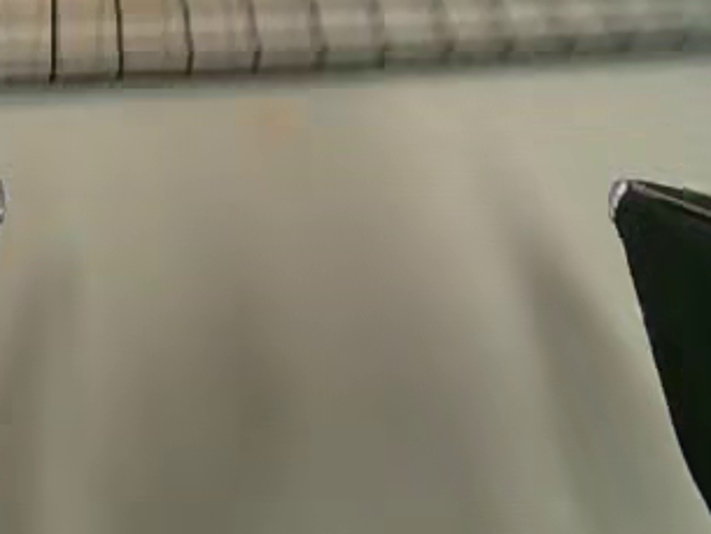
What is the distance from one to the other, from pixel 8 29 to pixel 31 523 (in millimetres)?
100

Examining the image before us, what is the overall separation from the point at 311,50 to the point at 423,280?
57mm

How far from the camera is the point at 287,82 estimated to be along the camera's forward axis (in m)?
0.18

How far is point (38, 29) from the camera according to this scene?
0.582 feet

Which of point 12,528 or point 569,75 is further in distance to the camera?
point 569,75

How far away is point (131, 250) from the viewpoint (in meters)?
0.15

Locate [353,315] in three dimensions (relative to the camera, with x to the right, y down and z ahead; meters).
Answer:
(-0.001, 0.008, 0.155)

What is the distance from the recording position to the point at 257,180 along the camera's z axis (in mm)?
167

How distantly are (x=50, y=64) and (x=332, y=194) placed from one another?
0.06 m

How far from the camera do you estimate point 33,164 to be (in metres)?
0.16

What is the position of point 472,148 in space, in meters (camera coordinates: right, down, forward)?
(0.022, -0.023, 0.180)

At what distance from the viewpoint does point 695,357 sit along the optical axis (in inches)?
3.68

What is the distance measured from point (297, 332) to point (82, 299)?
0.116 ft

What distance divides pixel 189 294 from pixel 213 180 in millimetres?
25

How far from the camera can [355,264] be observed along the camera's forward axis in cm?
16.1

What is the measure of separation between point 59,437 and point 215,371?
2.6 centimetres

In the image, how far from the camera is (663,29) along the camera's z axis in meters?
0.21

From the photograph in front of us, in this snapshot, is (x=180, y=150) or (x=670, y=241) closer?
(x=670, y=241)

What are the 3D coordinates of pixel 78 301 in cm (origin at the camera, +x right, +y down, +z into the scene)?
(-4.5, 0.6, 14.7)

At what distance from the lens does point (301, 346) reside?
0.15 m

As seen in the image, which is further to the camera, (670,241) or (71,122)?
(71,122)
